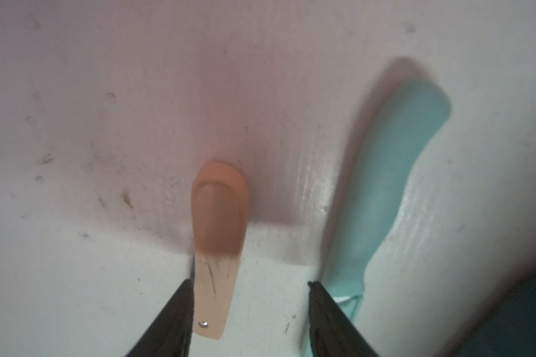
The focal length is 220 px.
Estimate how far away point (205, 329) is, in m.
0.116
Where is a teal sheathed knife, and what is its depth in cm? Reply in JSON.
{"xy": [414, 113], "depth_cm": 6.8}
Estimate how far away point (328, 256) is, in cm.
10.2
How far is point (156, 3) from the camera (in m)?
0.064
